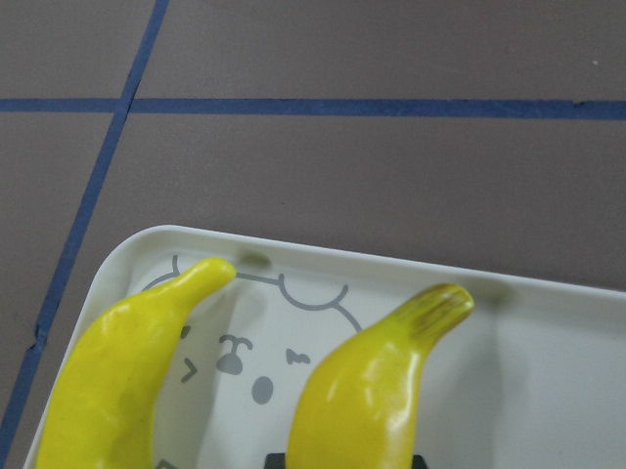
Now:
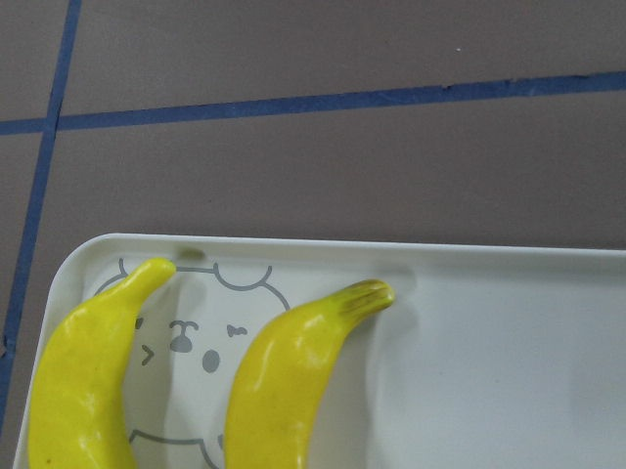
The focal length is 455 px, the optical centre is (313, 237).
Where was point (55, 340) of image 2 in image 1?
[89, 337]
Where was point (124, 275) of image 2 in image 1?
[176, 274]
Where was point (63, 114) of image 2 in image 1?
[137, 97]
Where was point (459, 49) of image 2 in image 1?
[596, 61]
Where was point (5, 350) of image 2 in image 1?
[35, 341]
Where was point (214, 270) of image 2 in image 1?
[279, 281]
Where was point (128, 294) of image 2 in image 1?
[179, 296]
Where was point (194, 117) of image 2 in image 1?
[276, 112]
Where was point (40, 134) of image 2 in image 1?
[111, 114]
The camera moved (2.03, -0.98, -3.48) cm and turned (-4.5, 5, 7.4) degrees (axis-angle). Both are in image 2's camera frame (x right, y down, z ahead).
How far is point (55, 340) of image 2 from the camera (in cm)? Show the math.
Same point in image 1: (89, 337)
Lens distortion: small
With the camera's turn undone = (89, 337) rotated by (4.5, -5, -7.4) degrees = (55, 335)
Disparity in y = 335 − 340 = -5 px, too small to triangulate
Depth by eye ≈ 20.9 cm
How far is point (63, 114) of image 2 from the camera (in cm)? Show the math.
Same point in image 1: (137, 97)
Lens distortion: small
With the camera's turn undone = (137, 97) rotated by (4.5, -5, -7.4) degrees = (64, 79)
Disparity in y = 79 − 114 = -35 px
Pixels from centre = 79 − 237 = -158 px
Depth = (focal length × move down − pixels from centre × move ahead) ÷ disparity = (455 × (-0.98) − (-158) × (-3.48)) ÷ (-35) = (-445.9 − 549.84) ÷ (-35) = -995.74 ÷ (-35) = 28.4 cm
